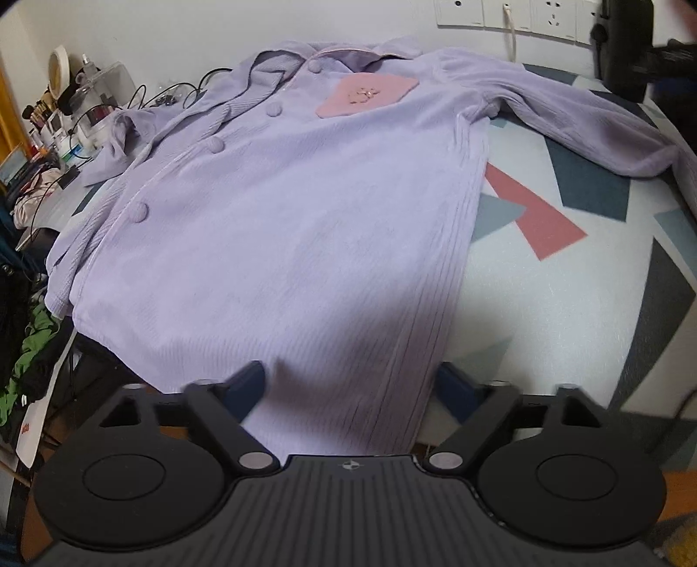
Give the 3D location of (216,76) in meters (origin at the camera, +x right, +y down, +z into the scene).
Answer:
(-0.347, -0.558, 0.654)

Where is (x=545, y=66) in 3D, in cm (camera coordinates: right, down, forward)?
(37.1, -42.8, 42.3)

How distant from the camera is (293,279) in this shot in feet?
0.74

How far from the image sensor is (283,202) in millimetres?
278

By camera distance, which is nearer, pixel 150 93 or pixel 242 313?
pixel 242 313

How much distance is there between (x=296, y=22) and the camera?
19.99 inches

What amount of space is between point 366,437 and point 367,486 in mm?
120

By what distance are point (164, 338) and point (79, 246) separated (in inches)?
11.65

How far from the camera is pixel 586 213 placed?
0.21 meters

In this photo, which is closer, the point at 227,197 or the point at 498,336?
the point at 498,336

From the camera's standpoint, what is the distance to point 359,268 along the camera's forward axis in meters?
0.22

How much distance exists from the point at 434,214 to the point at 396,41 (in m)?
0.48

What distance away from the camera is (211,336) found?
21.1 centimetres

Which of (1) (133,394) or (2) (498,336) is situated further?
(2) (498,336)

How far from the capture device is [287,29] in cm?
52.5

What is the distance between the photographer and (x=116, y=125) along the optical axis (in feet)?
1.55

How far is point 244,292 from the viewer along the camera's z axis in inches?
8.99

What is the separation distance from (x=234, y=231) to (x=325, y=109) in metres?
0.22

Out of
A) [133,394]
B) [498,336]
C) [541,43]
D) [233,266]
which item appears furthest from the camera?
[541,43]

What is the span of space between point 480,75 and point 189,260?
43.4 cm

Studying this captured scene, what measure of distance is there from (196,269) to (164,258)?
48 mm

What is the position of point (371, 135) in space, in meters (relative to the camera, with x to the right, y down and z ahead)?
(0.022, -0.164, 0.314)

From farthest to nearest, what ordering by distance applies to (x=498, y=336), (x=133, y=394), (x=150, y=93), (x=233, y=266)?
(x=150, y=93) → (x=233, y=266) → (x=498, y=336) → (x=133, y=394)
